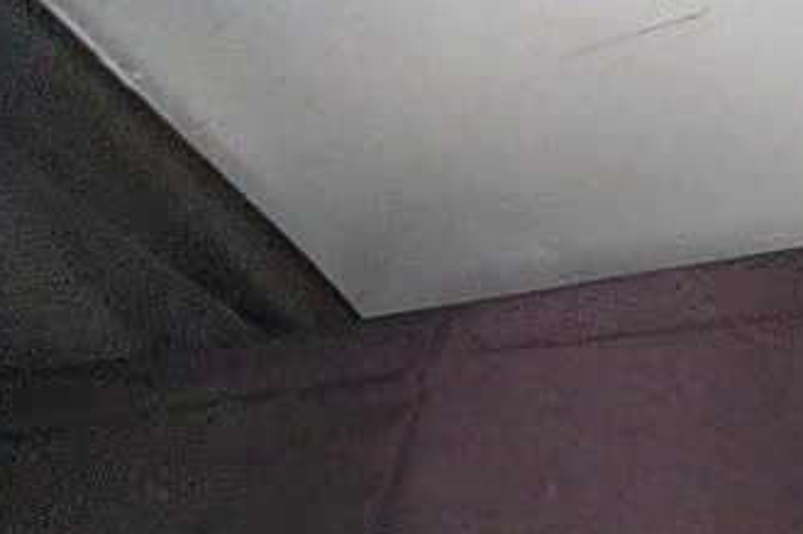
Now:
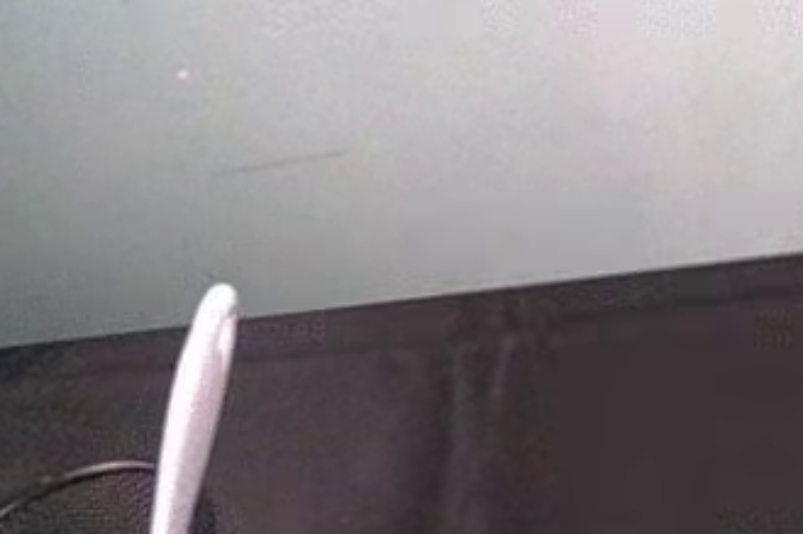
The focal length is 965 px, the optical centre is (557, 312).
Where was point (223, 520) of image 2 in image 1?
out of view
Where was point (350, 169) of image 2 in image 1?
[711, 32]
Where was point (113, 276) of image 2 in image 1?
[477, 170]
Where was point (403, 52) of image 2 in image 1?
out of view
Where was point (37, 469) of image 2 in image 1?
[480, 464]
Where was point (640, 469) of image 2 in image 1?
out of view
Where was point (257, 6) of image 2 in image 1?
out of view
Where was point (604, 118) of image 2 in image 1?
out of view
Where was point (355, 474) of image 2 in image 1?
out of view
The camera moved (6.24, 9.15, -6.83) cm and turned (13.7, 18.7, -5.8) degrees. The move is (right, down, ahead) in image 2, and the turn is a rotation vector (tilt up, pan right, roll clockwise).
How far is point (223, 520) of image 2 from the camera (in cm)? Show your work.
In image 1: out of view, so can't triangulate
Depth: about 42.4 cm
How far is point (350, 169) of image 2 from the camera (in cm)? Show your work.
In image 1: (711, 32)
Lens distortion: small
With the camera's turn undone = (711, 32) rotated by (-13.7, -18.7, 5.8) degrees = (407, 272)
Parallax in y = 272 - 169 = 103 px
Pixels from centre = 272 - 312 = -40 px
Depth = (focal length * move down - pixels from centre * move ahead) / parallax = (965 * 9.15 - (-40) * (-6.83)) / 103 = (8829.75 - 273.2) / 103 = 8556.55 / 103 = 83.1 cm
